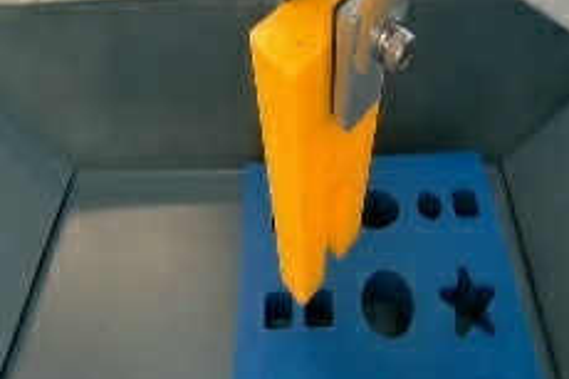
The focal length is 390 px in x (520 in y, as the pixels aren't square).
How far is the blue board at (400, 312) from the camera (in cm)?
31.3
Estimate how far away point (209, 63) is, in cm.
37.4
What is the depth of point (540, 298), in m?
0.353
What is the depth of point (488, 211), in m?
0.348
